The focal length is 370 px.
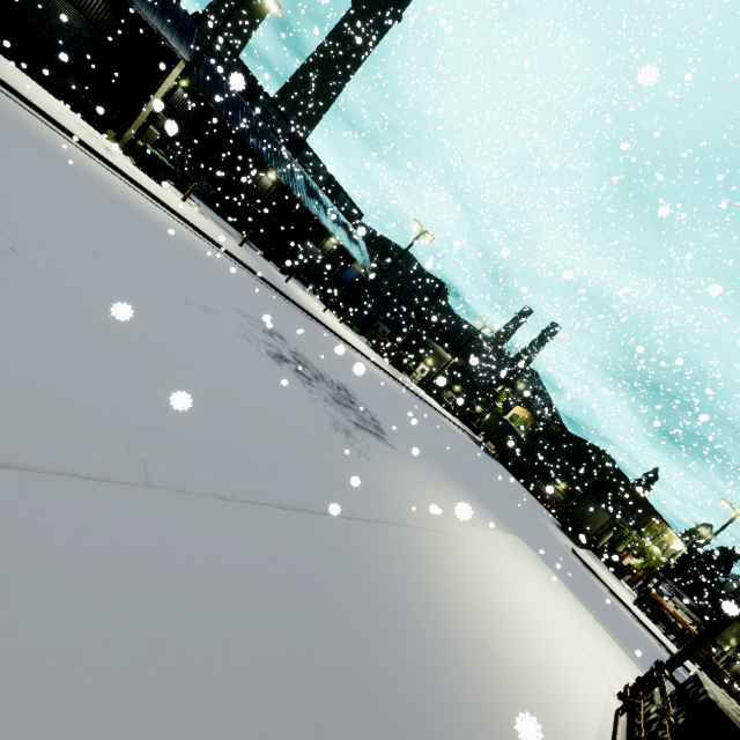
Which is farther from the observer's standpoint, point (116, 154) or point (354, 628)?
point (116, 154)

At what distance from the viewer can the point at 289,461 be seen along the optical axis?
20.4 feet

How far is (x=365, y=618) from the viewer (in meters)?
4.06

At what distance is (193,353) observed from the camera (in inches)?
268

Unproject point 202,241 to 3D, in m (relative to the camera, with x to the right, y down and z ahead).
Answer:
(-7.41, -5.72, 16.41)

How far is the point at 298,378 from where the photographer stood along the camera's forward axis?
10.5 meters

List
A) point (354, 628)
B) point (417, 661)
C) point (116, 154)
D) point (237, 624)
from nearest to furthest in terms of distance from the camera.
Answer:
point (237, 624), point (354, 628), point (417, 661), point (116, 154)

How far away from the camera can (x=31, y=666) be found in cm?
189

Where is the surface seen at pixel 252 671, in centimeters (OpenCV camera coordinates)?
(-85, 219, 270)

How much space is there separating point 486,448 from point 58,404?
162 feet

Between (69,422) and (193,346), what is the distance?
363 cm

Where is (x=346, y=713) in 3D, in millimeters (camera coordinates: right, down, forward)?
(-190, 2762, 2971)

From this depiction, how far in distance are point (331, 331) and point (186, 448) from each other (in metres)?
19.6

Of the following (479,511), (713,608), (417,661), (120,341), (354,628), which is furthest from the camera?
(713,608)

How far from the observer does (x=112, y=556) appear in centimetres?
261

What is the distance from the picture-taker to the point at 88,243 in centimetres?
721

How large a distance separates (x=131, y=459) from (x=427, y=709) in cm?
375

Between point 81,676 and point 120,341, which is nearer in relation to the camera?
point 81,676

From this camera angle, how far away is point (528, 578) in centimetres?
1069

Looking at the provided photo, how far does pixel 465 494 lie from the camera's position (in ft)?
49.2

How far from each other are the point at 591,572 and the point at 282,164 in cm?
3924

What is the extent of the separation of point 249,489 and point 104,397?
194cm

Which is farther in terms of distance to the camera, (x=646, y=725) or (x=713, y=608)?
(x=713, y=608)
